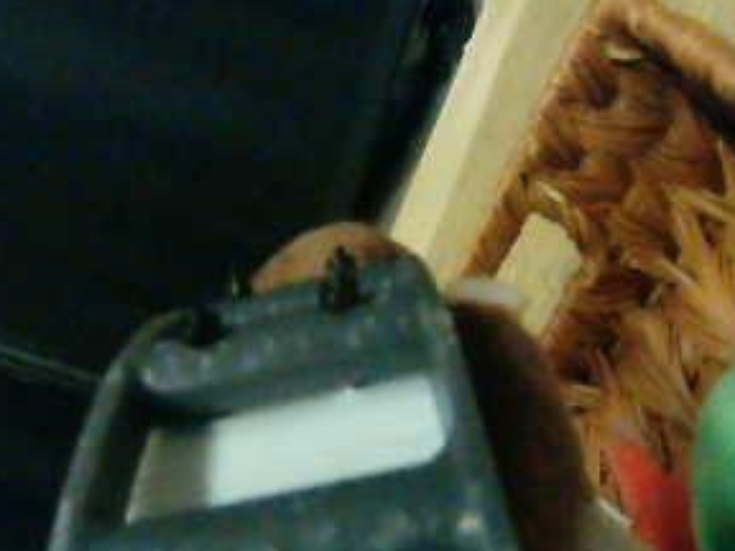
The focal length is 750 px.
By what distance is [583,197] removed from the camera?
266 mm

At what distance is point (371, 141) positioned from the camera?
0.715 metres

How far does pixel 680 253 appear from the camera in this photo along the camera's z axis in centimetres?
27.1

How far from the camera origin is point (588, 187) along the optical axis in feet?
0.870

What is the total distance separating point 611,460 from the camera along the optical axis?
0.901ft

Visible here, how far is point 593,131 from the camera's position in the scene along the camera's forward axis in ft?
0.847

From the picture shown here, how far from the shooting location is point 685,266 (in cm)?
26.9

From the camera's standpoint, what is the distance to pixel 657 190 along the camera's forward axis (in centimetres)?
26.7
